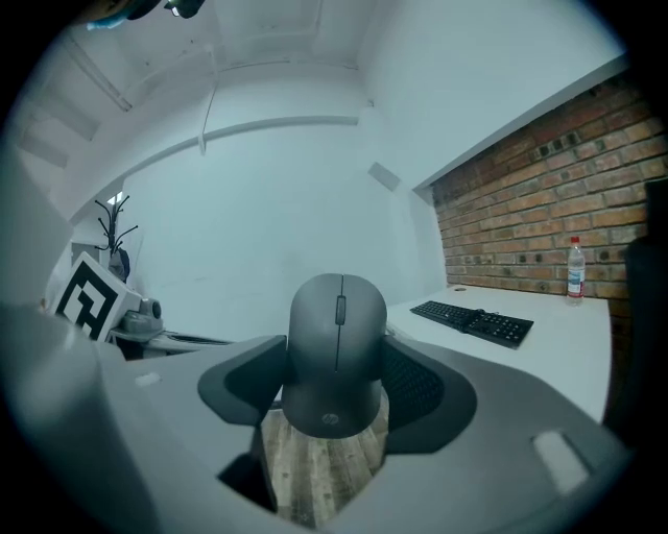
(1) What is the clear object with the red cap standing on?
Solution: The white desk
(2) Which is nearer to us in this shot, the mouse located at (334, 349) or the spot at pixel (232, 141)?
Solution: Between the mouse located at (334, 349) and the spot at pixel (232, 141), the one closer to the camera is the mouse located at (334, 349).
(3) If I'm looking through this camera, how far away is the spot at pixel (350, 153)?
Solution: The range from the camera to the spot at pixel (350, 153) is 1.018 m.
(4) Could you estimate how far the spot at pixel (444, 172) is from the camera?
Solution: From where the picture was taken, the spot at pixel (444, 172) is about 0.704 m away.
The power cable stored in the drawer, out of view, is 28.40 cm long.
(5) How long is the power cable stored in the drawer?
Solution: The power cable in the drawer is 28.40 cm long.
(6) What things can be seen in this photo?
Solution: Computer mouse, gripper, keyboard, bottle, desk, coat rack, black-and-white marker
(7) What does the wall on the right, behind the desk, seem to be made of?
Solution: Brick
